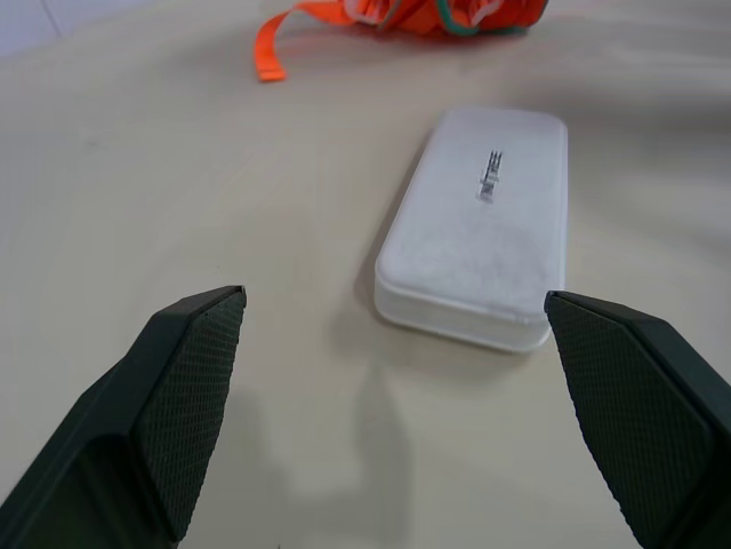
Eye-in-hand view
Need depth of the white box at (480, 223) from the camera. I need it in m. 0.185
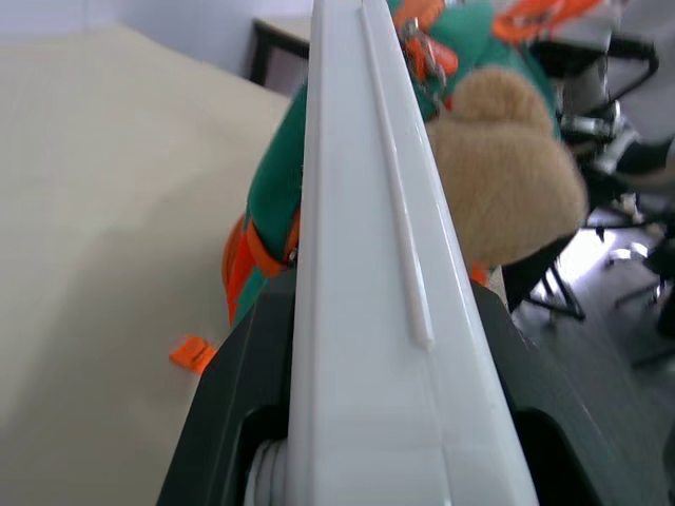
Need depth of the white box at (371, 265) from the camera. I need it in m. 0.067
